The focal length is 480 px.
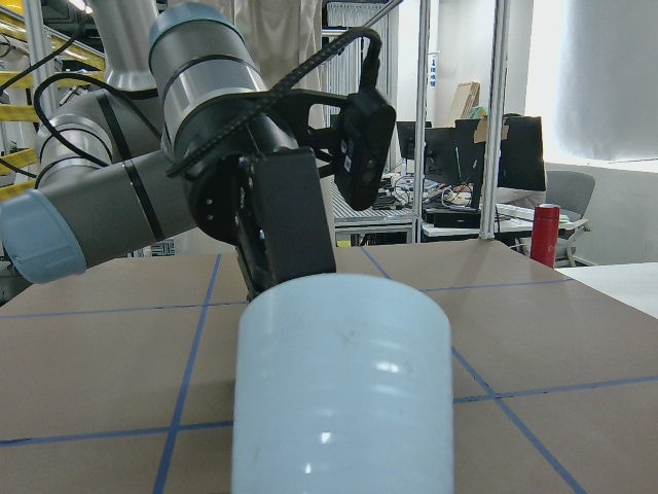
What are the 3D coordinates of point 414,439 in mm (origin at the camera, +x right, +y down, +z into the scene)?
(25, 57, 138)

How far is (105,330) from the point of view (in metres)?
0.822

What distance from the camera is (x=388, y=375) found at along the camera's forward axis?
0.476ft

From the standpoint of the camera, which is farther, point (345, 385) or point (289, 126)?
point (289, 126)

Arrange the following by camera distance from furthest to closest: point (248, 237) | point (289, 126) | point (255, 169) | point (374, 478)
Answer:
point (289, 126)
point (248, 237)
point (255, 169)
point (374, 478)

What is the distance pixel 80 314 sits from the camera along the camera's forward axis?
0.897 meters

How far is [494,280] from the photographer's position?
3.468 ft

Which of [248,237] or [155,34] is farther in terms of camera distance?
[155,34]

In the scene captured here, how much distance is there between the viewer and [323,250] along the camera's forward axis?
8.86 inches

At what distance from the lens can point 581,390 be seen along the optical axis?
619 mm

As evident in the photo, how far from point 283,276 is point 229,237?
0.119 metres

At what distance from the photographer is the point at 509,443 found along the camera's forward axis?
0.518 meters

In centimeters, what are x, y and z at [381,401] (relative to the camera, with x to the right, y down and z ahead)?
(1.5, 4.6, 14.0)

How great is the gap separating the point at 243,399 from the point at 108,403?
1.752 ft

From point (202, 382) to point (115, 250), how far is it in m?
0.319

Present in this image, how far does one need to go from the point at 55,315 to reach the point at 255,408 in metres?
0.896

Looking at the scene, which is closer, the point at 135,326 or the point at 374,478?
the point at 374,478

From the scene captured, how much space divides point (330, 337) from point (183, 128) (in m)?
0.221

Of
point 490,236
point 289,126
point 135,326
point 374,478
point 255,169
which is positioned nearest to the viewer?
point 374,478

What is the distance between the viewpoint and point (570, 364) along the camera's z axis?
26.86 inches

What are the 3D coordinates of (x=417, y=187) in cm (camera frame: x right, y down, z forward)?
(36.5, -23.9, 197.7)

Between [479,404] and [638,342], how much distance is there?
1.122ft

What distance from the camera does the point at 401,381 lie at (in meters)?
0.146
